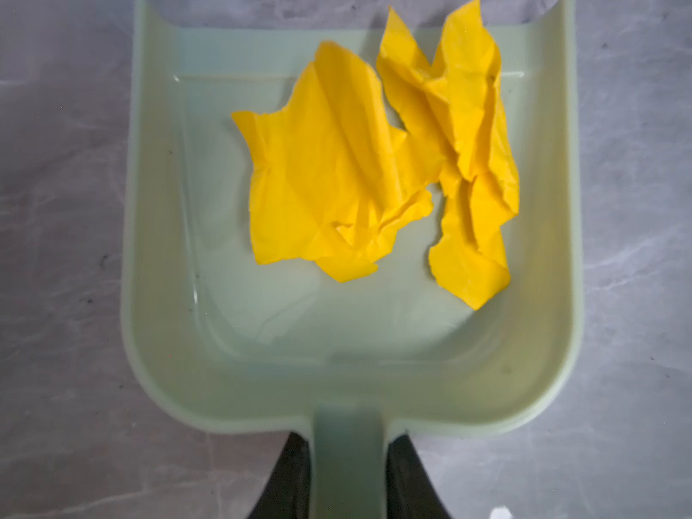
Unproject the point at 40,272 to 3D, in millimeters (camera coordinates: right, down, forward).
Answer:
(-112, 5, 108)

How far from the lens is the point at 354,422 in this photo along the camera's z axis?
0.077 meters

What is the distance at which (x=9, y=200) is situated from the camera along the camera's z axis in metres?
0.106

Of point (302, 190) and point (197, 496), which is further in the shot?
point (197, 496)

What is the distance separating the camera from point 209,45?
0.097 metres

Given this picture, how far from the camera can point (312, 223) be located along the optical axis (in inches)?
3.61

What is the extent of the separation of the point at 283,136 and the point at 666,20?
130 mm

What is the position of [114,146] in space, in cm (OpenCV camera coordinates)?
(-8.2, -3.7, 10.3)

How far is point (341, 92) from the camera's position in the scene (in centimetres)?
8.3

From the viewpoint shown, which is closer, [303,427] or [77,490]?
[303,427]

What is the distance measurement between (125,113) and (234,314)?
7.7 centimetres

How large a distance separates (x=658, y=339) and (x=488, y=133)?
92mm

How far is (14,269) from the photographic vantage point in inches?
4.26

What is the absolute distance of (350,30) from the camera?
97mm

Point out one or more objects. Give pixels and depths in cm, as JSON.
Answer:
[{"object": "dustpan", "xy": [302, 323], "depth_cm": 10.0}]

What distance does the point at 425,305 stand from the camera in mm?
98
